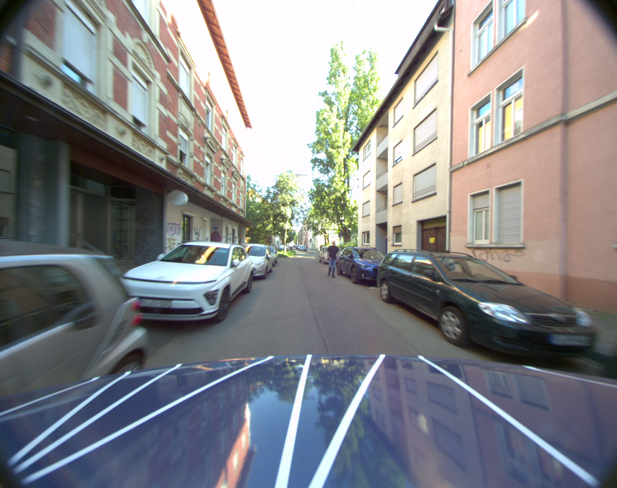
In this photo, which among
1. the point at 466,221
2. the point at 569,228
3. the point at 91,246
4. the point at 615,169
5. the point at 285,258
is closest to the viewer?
the point at 615,169

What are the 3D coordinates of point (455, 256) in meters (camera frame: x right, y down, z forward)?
(6.09, 0.41, 9.04)

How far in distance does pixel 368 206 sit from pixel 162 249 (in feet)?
55.5

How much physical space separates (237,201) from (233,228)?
3287mm

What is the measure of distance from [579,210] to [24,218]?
11.9m

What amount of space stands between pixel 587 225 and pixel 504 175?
8.50 feet

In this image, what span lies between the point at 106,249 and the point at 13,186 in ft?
13.3

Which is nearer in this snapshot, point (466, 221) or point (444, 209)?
point (466, 221)

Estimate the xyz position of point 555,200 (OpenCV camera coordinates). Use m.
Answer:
(6.38, -1.19, 5.62)

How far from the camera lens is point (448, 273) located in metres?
4.99

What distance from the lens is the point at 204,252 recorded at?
17.5 ft

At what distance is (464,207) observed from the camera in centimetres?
862

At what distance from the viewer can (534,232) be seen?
6.11 metres

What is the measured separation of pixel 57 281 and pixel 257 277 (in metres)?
7.76

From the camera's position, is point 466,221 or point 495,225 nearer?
point 495,225

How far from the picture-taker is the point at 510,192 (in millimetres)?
6977

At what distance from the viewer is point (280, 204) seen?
91.5 ft

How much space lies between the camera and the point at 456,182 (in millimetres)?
9077

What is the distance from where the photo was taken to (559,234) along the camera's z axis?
554 centimetres

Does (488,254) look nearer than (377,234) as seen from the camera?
Yes

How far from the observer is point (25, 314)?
4.57ft

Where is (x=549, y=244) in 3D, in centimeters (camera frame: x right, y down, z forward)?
(638, -5, 576)

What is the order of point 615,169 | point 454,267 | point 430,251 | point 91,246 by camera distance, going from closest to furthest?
point 454,267
point 615,169
point 91,246
point 430,251
